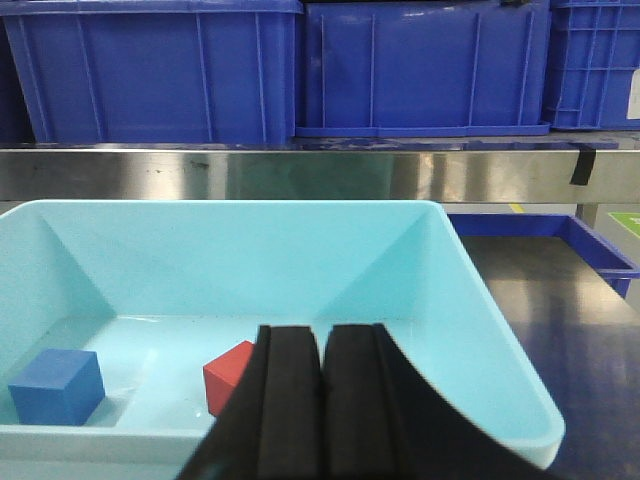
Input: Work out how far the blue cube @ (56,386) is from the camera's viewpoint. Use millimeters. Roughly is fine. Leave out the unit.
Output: 278
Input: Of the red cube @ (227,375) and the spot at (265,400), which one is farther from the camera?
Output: red cube @ (227,375)
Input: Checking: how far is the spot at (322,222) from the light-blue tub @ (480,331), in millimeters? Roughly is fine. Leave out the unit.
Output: 163
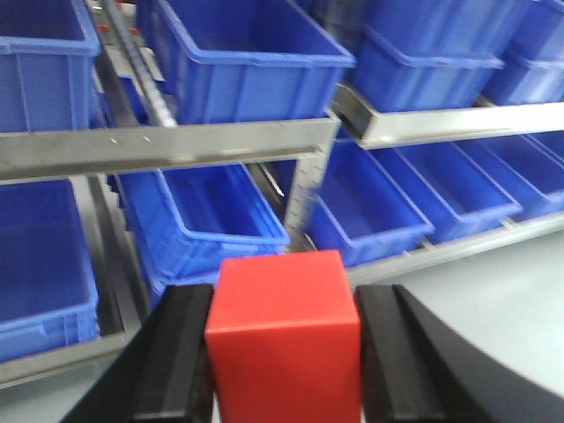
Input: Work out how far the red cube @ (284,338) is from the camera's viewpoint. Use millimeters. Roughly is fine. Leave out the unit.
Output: 91
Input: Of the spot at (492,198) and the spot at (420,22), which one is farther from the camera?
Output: spot at (492,198)
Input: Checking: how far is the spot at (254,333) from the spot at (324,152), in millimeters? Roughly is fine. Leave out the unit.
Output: 952
